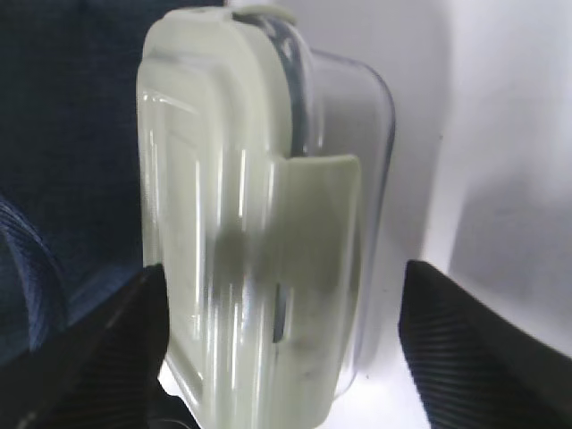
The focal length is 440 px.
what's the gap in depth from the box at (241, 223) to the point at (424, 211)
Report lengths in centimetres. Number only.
3.0
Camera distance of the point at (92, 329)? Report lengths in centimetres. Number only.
8.4
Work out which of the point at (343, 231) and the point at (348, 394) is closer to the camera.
point at (343, 231)
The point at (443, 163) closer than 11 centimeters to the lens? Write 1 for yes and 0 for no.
0
